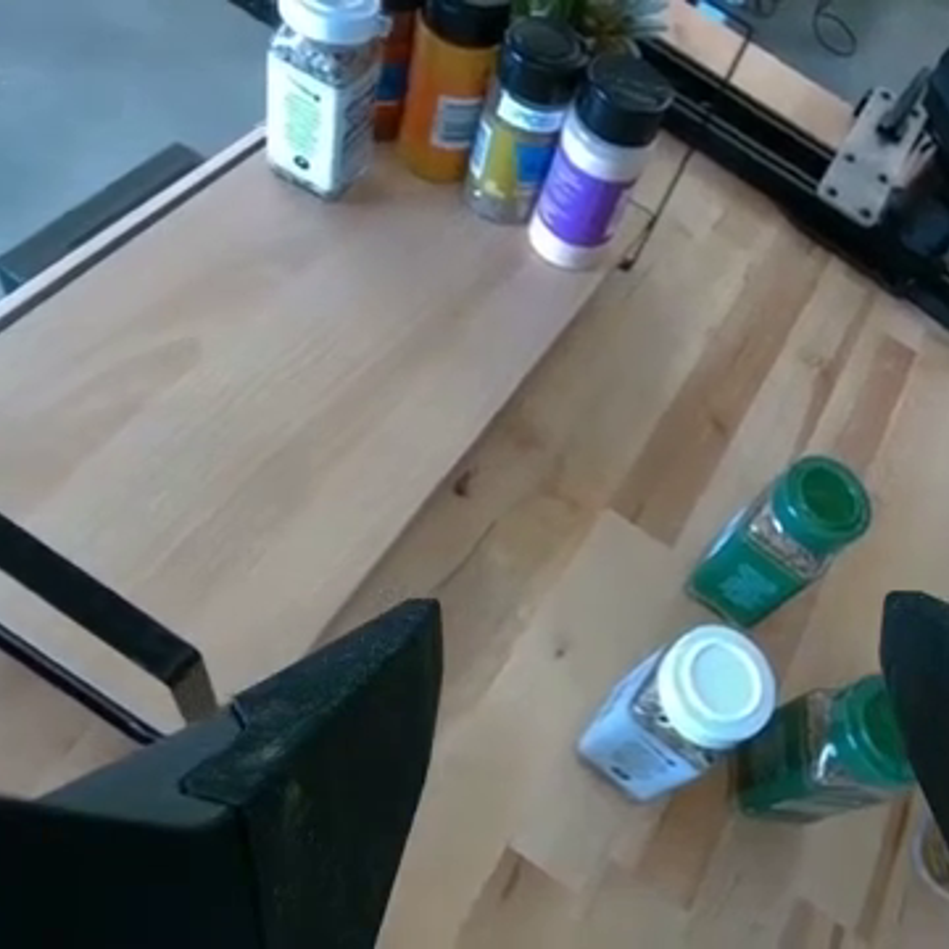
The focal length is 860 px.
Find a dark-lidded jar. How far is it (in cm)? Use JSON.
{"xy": [784, 539], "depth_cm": 39.2}
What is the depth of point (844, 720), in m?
0.340
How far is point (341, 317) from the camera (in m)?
0.432
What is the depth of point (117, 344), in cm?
38.8
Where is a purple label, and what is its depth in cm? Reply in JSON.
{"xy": [578, 199], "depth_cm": 45.2}
